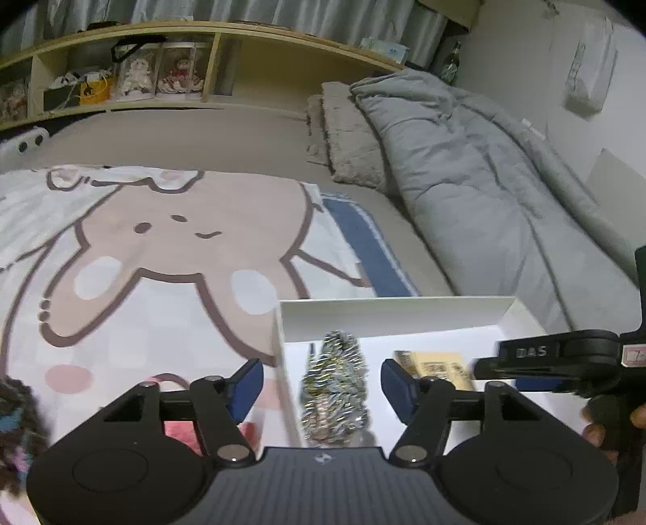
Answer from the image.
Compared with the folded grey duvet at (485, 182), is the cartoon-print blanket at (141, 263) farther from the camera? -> no
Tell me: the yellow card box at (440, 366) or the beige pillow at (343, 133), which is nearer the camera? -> the yellow card box
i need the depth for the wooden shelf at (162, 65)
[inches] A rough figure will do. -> ~27 inches
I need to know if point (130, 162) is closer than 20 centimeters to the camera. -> no
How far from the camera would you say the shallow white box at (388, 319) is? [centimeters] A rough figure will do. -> ~28 centimeters
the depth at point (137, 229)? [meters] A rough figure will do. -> ~0.31 meters
